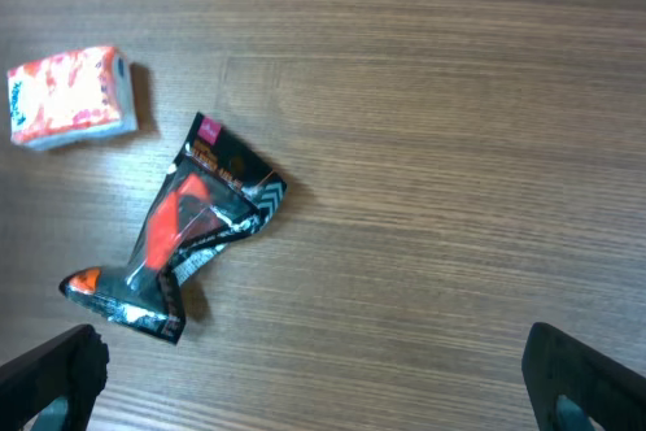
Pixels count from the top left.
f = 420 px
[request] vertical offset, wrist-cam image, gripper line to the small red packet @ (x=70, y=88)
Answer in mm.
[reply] Up: 20 millimetres.
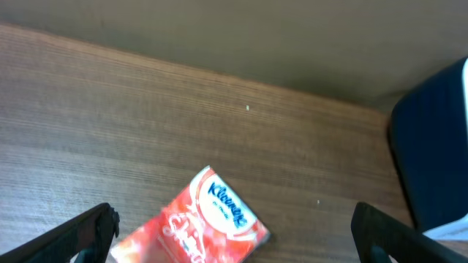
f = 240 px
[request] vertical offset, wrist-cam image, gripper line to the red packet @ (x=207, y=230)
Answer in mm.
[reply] Down: 33 millimetres.
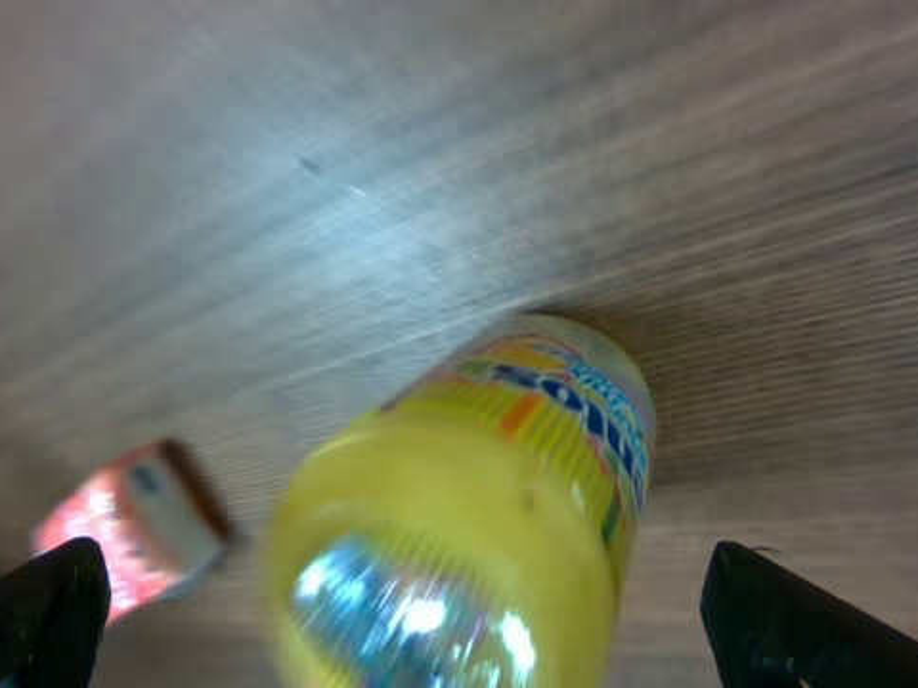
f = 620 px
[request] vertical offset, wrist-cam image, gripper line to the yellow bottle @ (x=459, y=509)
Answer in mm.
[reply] Up: 17 millimetres.
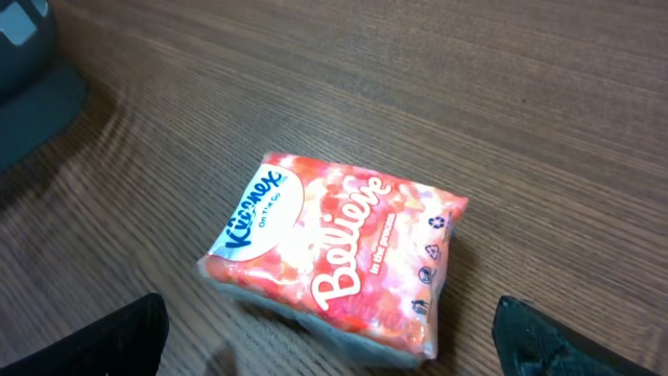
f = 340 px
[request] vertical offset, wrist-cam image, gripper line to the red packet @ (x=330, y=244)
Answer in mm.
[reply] Up: 16 millimetres.
